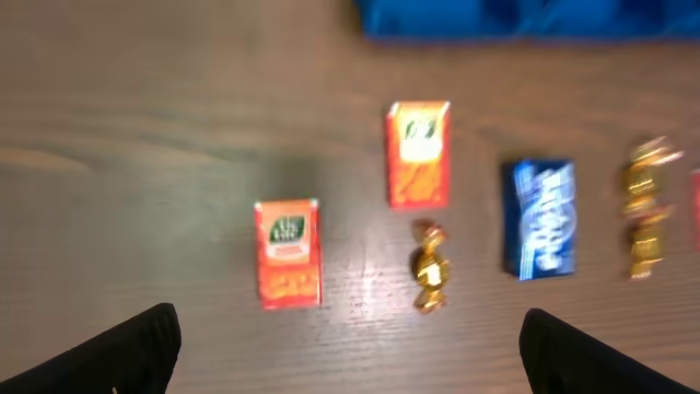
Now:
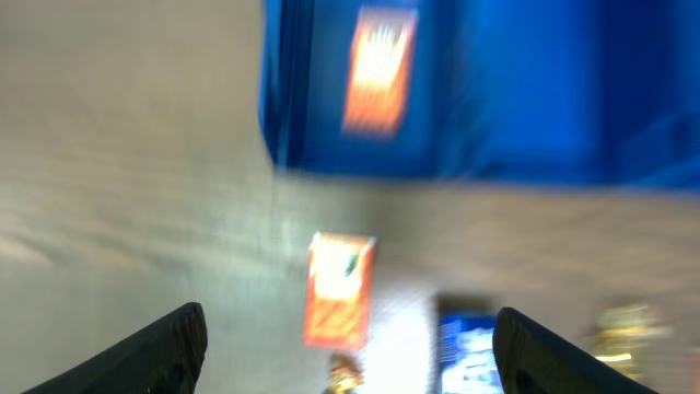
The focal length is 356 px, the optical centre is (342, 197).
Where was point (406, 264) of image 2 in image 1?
[474, 126]
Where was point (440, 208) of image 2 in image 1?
[498, 71]
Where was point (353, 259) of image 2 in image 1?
[432, 125]
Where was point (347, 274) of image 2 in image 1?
[428, 137]
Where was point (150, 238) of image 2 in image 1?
[212, 128]
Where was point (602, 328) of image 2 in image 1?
[633, 163]
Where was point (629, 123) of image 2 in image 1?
out of view
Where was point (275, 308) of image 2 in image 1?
[358, 183]
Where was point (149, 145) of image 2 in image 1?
[188, 24]
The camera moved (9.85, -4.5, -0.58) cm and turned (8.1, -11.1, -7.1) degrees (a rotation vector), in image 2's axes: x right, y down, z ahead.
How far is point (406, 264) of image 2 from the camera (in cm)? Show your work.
Match in image 1: (474, 126)
Lens distortion: small
Corrected for the turn = (474, 126) rotated by (-8.1, 11.1, 7.1) degrees = (562, 195)
Parallax in x = 562 - 406 = 156 px
Pixels from centre = 562 - 342 = 220 px
Depth = (focal length × move right - pixels from centre × move ahead) / parallax = (356 × 9.85 - 220 × (-0.58)) / 156 = (3506.6 - (-127.6)) / 156 = 3634.2 / 156 = 23.3 cm
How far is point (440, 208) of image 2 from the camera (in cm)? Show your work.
Match in image 1: (498, 71)
Lens distortion: small
Corrected for the turn = (498, 71) rotated by (-8.1, 11.1, 7.1) degrees = (594, 140)
Parallax in x = 594 - 440 = 154 px
Pixels from centre = 594 - 342 = 252 px
Depth = (focal length × move right - pixels from centre × move ahead) / parallax = (356 × 9.85 - 252 × (-0.58)) / 154 = (3506.6 - (-146.16)) / 154 = 3652.76 / 154 = 23.7 cm
